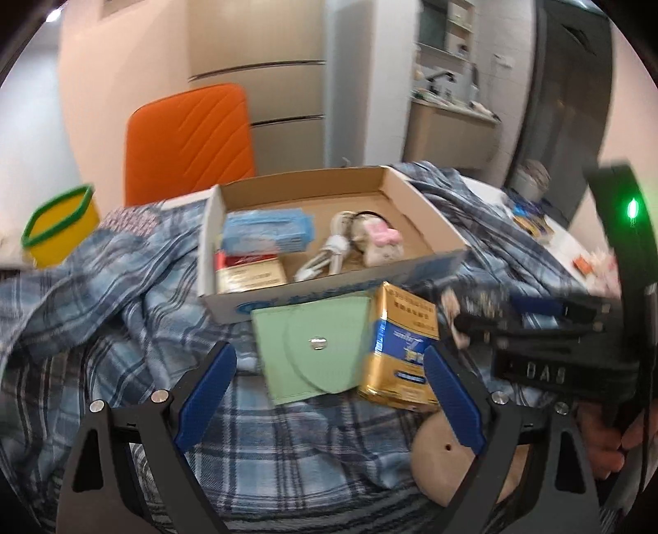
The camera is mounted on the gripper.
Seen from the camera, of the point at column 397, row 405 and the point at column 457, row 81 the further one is the point at column 457, row 81.
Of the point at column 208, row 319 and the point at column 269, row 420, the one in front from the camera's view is the point at column 269, row 420.
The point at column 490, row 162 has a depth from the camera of one hundred fifty-five centimetres.
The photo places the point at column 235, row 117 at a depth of forty-five centimetres.
